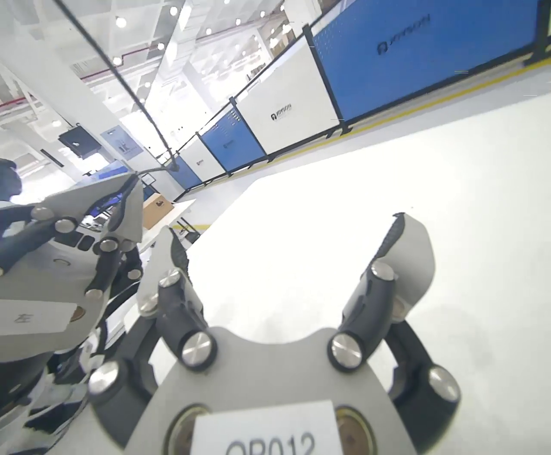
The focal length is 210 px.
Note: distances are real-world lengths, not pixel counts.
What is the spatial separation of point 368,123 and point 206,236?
205.8cm

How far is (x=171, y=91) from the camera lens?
5812 millimetres

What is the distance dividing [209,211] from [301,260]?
2774 millimetres

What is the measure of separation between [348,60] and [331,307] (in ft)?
7.45

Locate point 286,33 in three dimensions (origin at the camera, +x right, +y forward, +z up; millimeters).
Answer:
(229, 6260, 5906)

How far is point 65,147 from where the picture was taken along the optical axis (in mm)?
3851

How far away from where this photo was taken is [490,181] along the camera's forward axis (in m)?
0.22

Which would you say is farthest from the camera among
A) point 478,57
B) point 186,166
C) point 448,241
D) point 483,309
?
point 186,166

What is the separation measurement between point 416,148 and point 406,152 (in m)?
0.02

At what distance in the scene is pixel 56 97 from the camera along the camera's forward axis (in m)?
3.15

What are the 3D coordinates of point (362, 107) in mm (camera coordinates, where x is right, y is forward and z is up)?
(851, 1991, 1110)

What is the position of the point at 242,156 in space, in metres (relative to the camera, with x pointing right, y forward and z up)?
(-0.603, 3.255, 1.006)

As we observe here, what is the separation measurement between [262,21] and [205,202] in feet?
21.98

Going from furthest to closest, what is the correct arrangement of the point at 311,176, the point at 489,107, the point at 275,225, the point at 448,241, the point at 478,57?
the point at 478,57, the point at 489,107, the point at 311,176, the point at 275,225, the point at 448,241

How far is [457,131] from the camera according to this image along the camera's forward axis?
312 mm

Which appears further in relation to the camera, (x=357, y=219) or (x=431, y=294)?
(x=357, y=219)

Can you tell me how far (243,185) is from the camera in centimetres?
283.3

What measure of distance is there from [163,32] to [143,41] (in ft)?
1.92

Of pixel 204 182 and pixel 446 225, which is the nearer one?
pixel 446 225

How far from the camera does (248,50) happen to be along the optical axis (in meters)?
6.37

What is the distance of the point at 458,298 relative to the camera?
6.37 inches

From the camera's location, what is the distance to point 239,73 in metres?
6.45

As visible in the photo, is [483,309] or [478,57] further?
[478,57]
